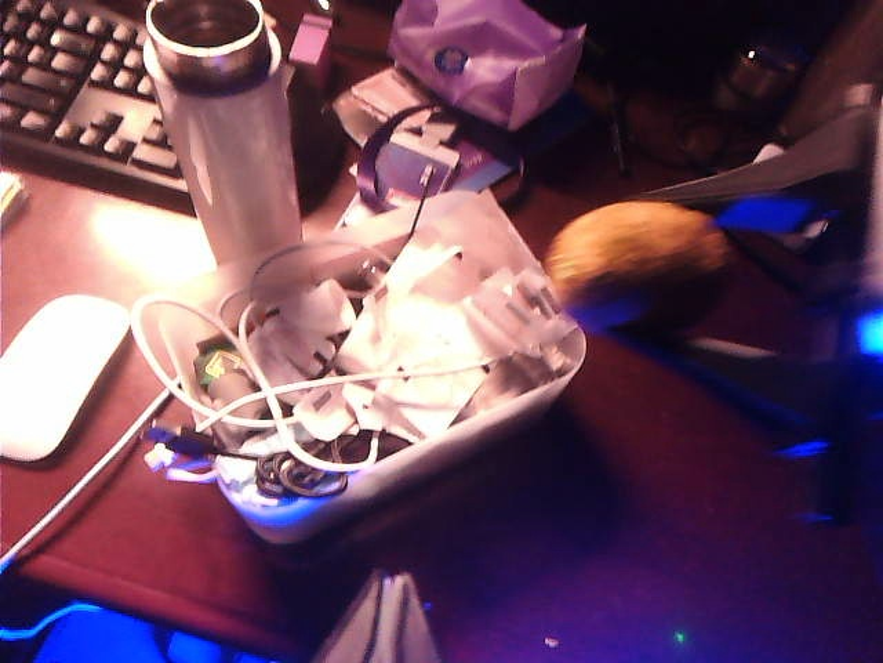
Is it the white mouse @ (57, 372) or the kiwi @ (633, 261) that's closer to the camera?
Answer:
the kiwi
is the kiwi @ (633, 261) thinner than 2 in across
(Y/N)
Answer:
N
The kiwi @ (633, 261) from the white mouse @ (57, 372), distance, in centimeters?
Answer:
35.9 cm
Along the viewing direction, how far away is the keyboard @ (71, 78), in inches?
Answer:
19.3 in
